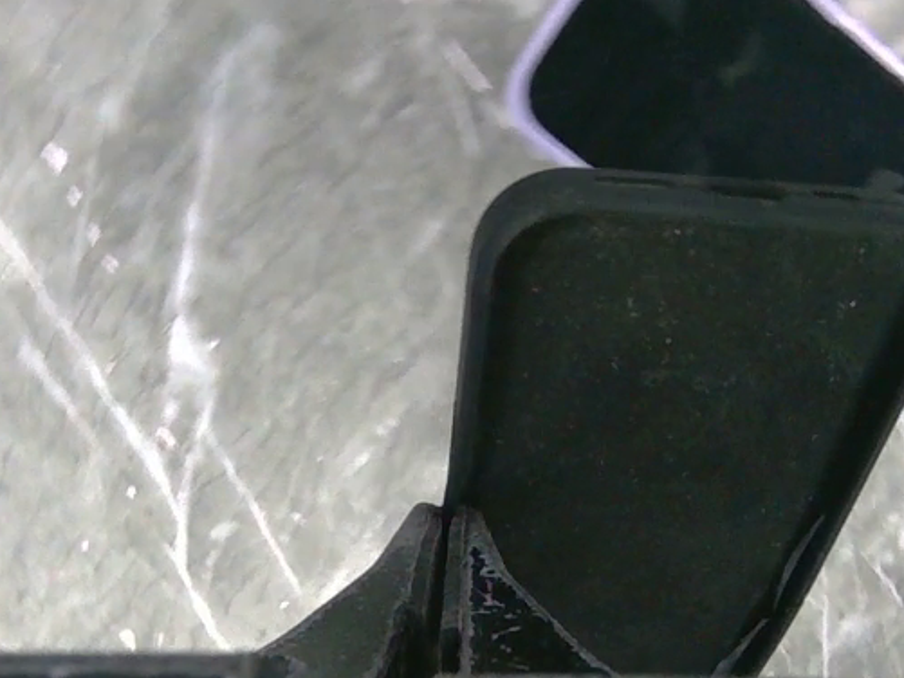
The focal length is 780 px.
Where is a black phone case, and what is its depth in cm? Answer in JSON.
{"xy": [706, 318], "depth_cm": 12.0}
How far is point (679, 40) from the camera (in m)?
0.20
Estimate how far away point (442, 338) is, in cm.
23.0
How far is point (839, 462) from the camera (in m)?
0.14
